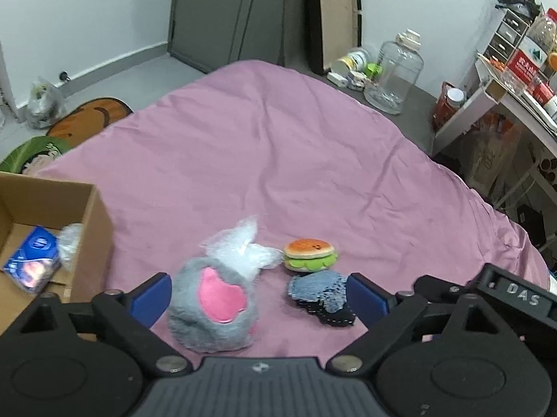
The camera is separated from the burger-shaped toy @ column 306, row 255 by 0.304 metres.
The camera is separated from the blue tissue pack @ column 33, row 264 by 0.239 metres.
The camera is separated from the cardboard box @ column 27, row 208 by 0.263 metres.
